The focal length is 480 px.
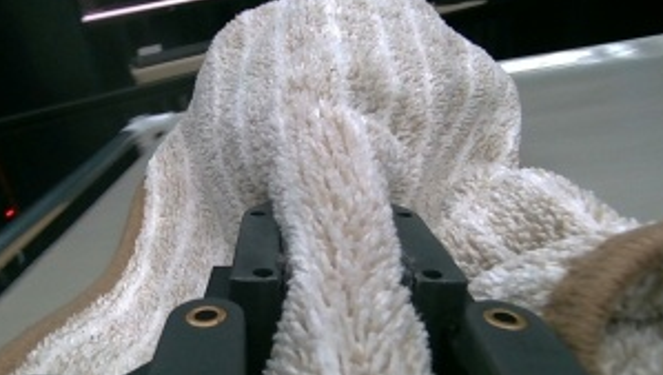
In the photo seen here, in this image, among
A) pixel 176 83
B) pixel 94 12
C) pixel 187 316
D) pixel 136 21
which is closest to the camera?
pixel 187 316

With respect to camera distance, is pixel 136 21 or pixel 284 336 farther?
pixel 136 21

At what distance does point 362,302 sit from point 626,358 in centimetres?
4.8

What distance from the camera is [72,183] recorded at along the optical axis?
0.724 feet

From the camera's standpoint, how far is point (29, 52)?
1335 millimetres

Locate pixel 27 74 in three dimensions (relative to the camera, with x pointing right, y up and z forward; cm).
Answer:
(-90.9, 34.1, 136.8)

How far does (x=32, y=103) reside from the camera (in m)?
1.403

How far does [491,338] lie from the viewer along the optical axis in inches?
2.66

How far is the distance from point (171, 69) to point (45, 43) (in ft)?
1.481

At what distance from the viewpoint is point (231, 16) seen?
1559 mm

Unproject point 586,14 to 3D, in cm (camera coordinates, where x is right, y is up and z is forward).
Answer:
(68.8, 46.8, 141.6)

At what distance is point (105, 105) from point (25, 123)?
0.156 meters

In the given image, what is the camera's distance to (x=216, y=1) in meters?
1.515

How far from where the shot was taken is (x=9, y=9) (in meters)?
1.303

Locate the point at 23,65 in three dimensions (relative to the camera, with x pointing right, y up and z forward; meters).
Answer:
(-0.918, 0.365, 1.361)

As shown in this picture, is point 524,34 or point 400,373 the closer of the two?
point 400,373

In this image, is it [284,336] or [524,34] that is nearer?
[284,336]

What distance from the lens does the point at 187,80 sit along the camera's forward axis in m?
1.057

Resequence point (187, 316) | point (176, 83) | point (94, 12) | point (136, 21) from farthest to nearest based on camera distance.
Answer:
point (136, 21) > point (94, 12) > point (176, 83) > point (187, 316)

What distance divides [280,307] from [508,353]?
0.112 feet

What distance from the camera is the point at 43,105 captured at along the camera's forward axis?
138.9 centimetres

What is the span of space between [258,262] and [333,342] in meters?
0.019

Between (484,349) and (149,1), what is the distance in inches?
60.22
